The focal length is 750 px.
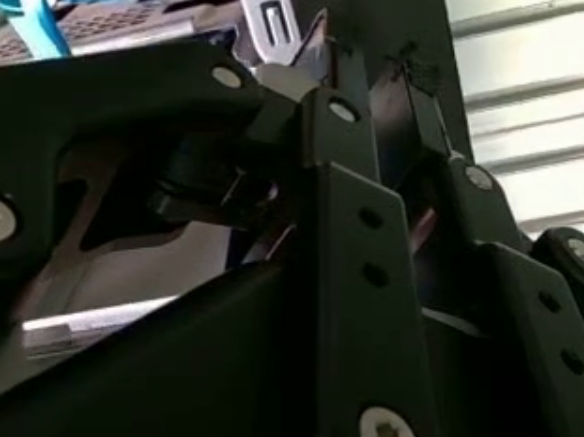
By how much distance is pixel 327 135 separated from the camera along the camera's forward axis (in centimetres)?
11.1

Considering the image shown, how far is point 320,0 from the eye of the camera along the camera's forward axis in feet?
0.590

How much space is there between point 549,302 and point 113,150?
5.9 cm

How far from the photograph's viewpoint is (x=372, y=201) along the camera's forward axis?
9.7 centimetres

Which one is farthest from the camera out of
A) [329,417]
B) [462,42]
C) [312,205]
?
[462,42]

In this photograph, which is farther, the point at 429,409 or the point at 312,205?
the point at 312,205

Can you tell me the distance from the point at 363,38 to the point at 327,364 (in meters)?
0.128

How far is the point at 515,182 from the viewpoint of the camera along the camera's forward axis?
1.318ft

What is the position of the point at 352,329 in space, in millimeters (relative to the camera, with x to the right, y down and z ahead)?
(6, 11, 76)

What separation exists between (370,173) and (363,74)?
0.118ft

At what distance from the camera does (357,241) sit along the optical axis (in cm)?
8.8

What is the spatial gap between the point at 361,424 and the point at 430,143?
76 mm

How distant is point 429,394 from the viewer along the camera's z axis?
74 mm

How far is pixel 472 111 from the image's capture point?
1.250 ft

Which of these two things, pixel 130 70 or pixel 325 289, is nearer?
pixel 325 289

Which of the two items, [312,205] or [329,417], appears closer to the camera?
[329,417]

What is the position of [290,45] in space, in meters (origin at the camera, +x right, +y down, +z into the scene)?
(0.000, -0.045, 0.192)

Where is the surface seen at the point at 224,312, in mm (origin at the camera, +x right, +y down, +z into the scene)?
(-7, 10, 81)

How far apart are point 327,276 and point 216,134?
0.036 meters

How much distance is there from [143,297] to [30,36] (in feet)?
0.290

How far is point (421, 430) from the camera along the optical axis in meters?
0.070

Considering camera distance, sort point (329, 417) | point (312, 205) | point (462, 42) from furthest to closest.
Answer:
point (462, 42) > point (312, 205) > point (329, 417)

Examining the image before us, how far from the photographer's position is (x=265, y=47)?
19.2cm
